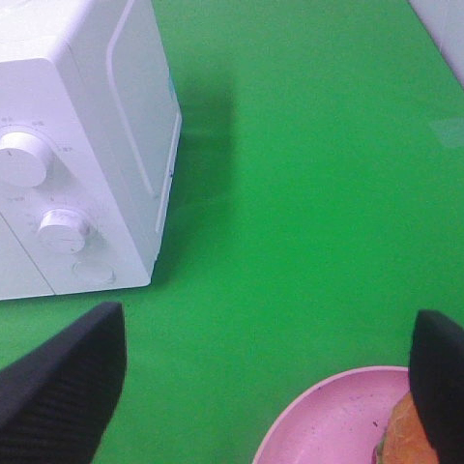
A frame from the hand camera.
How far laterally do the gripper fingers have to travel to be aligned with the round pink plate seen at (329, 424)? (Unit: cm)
Roughly 4.7 centimeters to the right for the round pink plate seen at (329, 424).

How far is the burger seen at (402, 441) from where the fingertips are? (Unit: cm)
19.5 centimeters.

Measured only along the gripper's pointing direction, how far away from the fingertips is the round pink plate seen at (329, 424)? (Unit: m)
Approx. 0.183 meters.

